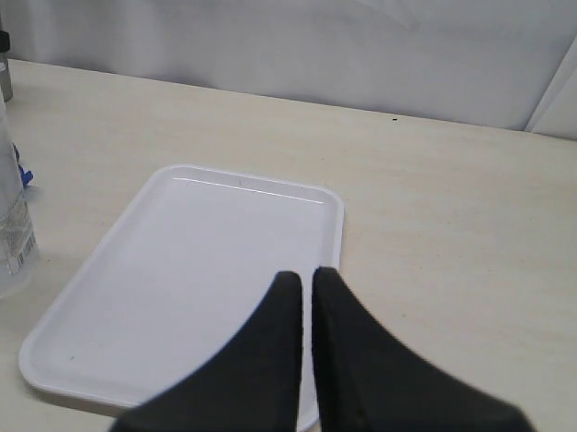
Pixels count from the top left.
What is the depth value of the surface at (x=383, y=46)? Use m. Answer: 0.609 m
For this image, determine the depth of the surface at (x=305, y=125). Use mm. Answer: 626 mm
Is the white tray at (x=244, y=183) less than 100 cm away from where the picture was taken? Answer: yes
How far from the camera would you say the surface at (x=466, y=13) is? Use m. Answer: 0.568 m
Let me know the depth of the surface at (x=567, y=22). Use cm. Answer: 55.6 cm
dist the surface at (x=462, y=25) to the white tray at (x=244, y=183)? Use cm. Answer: 35.4 cm
